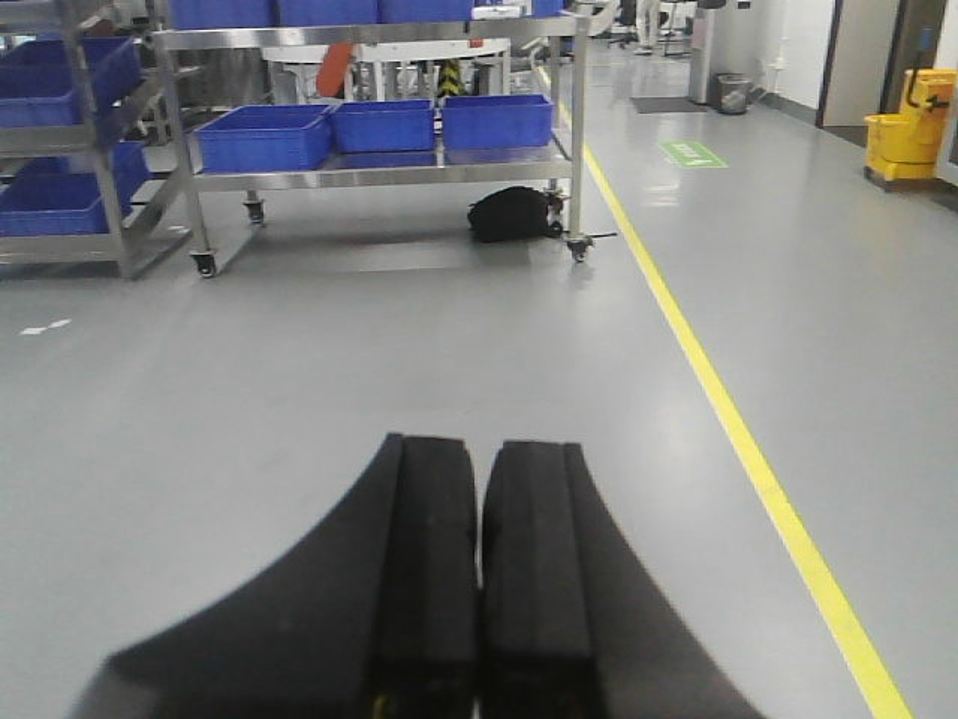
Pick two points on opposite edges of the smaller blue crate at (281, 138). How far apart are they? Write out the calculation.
True size ≈ 48.8 cm
Opposite edges: (199, 140), (331, 137)
Apparent size = sqrt((331 - 199)^2 + (140 - 137)^2) = 132 px
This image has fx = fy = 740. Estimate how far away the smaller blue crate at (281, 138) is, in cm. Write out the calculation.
Depth = focal length * true size / apparent size = 740 * 48.8 / 132 = 273.6 cm
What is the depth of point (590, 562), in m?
0.090
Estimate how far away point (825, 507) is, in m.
1.519
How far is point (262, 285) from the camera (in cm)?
268.1
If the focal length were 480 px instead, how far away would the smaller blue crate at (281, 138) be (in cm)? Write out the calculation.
Depth = focal length * true size / apparent size = 480 * 48.8 / 132 = 177.5 cm
